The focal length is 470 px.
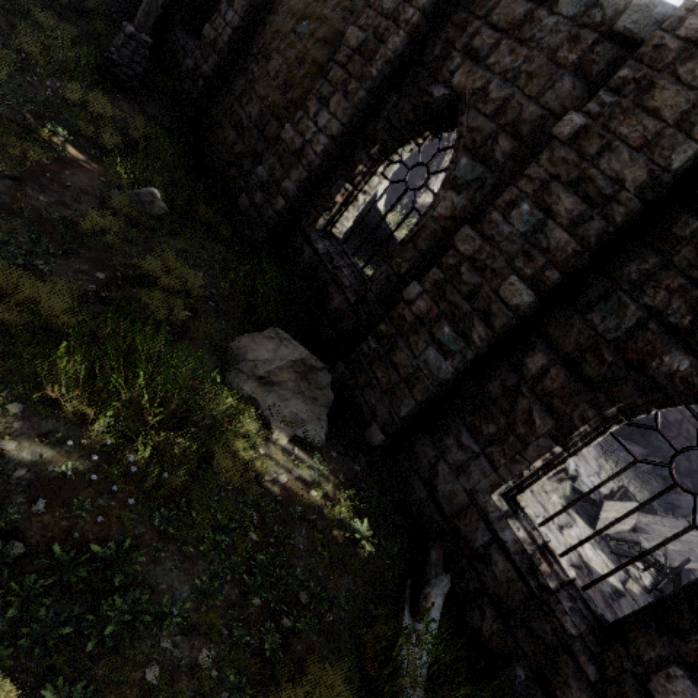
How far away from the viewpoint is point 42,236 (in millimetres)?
6340

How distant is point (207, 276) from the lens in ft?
24.1

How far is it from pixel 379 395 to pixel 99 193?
599 centimetres

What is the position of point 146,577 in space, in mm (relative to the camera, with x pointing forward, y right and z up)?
(3678, -1572, -1767)

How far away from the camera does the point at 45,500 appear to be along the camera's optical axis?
3602mm

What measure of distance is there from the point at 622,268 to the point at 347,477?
399 centimetres

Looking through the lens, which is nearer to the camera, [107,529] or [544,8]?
[107,529]

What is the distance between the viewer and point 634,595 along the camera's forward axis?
9.02m

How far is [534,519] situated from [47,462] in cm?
513

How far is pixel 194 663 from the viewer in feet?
11.4

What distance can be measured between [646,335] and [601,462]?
408 inches

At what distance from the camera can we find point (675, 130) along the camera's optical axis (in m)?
4.52

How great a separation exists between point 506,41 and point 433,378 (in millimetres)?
4712

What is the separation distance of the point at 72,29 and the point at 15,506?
1243cm

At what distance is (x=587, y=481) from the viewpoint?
12.0m

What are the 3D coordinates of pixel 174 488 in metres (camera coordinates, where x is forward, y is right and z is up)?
(4.37, -1.62, -1.29)

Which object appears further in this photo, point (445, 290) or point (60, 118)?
point (60, 118)

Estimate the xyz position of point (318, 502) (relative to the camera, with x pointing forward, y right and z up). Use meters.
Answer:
(5.34, -0.35, -1.72)

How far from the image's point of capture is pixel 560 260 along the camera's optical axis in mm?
5098

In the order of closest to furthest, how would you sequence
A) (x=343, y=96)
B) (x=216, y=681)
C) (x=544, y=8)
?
(x=216, y=681) < (x=544, y=8) < (x=343, y=96)

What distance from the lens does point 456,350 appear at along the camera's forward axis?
579 cm

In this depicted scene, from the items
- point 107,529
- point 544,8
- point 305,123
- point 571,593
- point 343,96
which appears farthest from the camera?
point 305,123

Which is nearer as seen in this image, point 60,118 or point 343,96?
point 343,96
